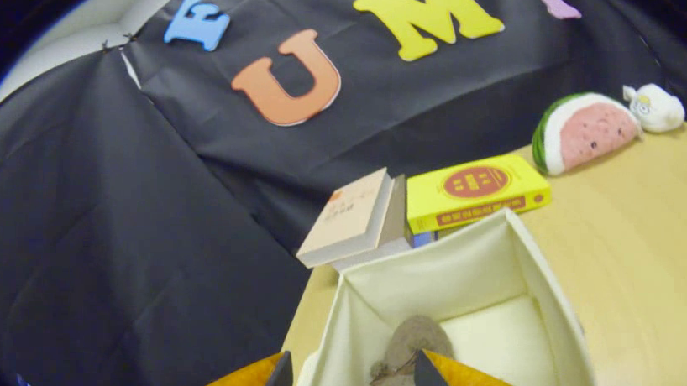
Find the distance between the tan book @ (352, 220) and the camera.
About 52.5 centimeters.

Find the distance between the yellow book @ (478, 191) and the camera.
The yellow book @ (478, 191) sits about 46.1 centimeters away.

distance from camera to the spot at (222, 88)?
It's about 80.2 centimeters away.

